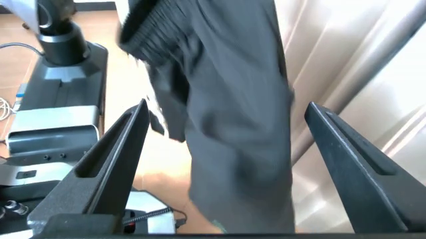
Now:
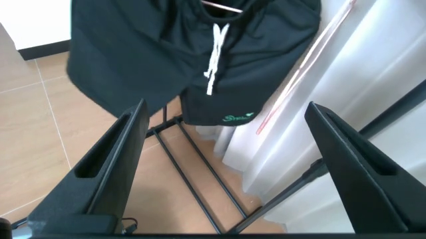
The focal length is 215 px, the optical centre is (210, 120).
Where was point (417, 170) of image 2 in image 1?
out of view
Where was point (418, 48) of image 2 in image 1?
out of view
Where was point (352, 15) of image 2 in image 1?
out of view
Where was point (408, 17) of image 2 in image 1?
out of view
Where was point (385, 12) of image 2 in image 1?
out of view
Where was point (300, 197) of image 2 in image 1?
out of view
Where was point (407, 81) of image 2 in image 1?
out of view
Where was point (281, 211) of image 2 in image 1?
out of view
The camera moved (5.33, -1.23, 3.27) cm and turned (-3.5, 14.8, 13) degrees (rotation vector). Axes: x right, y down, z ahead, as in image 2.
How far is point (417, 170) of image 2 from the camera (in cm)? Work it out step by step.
In image 1: out of view, so can't triangulate
Depth ≈ 49.4 cm
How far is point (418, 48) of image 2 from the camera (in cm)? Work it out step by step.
In image 1: out of view, so can't triangulate
Depth ≈ 37.6 cm
